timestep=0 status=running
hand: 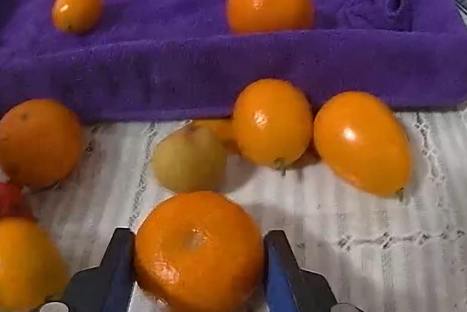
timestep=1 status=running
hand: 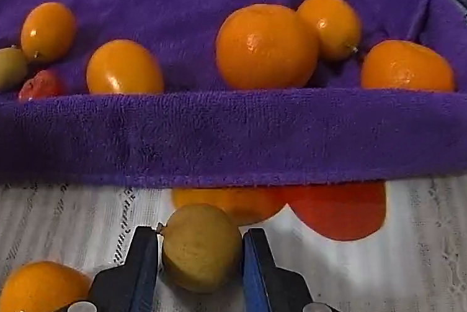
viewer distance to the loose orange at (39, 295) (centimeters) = 9.8
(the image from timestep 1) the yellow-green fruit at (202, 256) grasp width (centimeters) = 2.4
